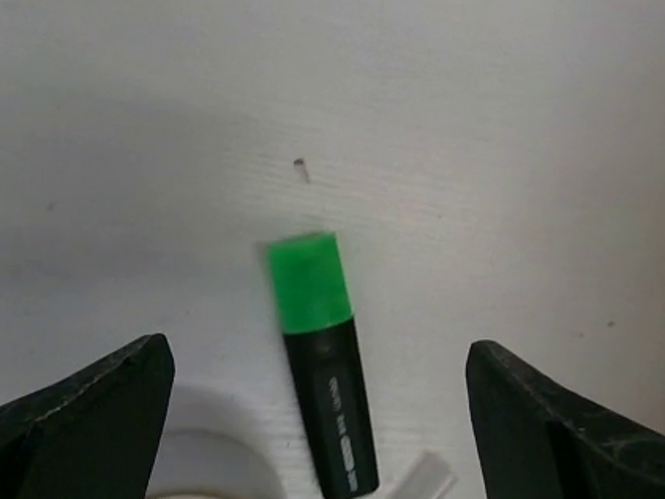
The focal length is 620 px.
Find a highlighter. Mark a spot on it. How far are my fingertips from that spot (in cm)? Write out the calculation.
Where the fingertips would meet: pixel (316, 352), depth ~ 14.9 cm
Highlighter: pixel (313, 303), depth ~ 22.2 cm
Ahead = object depth - fingertip depth = 22.2 - 14.9 = 7.3 cm
Right of the fingertips ~ -0.4 cm
Down from the fingertips ~ -0.9 cm
Straight-line distance = sqrt(ahead**2 + right**2 + down**2) = sqrt(7.3**2 + (-0.4)**2 + (-0.9)**2) = 7.4 cm
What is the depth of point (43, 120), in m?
0.209
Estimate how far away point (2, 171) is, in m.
0.209
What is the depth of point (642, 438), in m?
0.085
